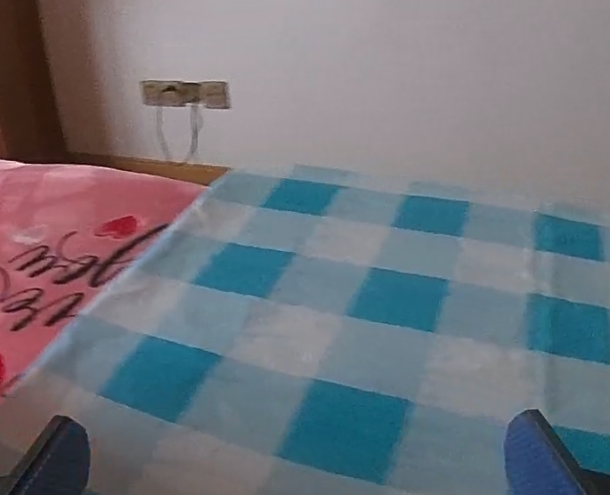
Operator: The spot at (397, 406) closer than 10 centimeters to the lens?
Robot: No.
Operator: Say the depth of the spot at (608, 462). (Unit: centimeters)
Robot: Around 22.6 centimeters.
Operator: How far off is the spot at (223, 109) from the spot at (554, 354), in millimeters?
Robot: Around 1538 millimeters.
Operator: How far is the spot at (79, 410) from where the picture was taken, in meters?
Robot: Around 0.279 meters.
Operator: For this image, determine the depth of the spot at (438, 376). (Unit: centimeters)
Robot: Around 28.9 centimeters.
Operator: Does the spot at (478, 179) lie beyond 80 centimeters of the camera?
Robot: Yes.
